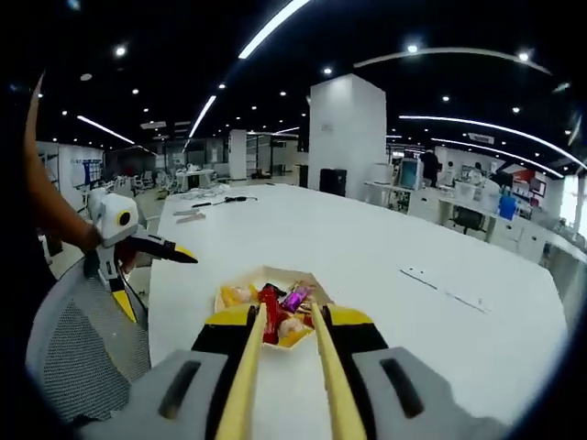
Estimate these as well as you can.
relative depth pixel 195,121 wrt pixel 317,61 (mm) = 2582
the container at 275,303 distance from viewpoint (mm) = 305
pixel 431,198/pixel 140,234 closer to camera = pixel 140,234
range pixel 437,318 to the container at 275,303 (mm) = 323
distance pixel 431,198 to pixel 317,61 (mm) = 2730
